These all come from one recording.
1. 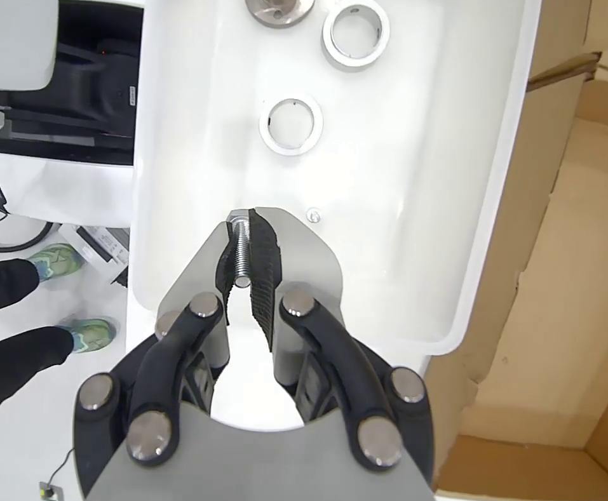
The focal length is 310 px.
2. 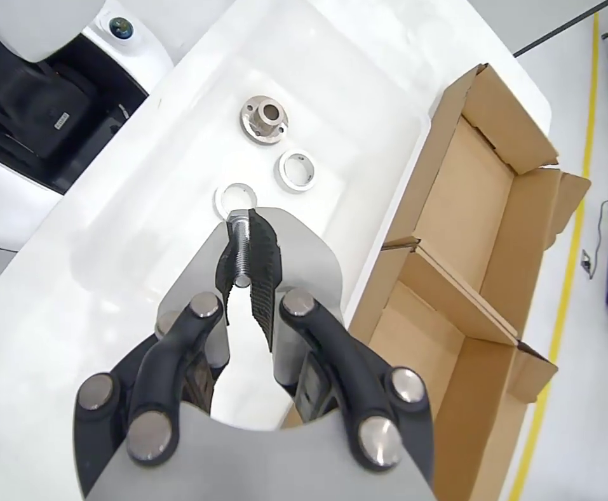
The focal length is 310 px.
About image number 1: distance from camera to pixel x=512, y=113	6.1 inches
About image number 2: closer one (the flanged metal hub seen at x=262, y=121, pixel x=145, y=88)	the flanged metal hub seen at x=262, y=121
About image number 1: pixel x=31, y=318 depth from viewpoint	37.9 inches
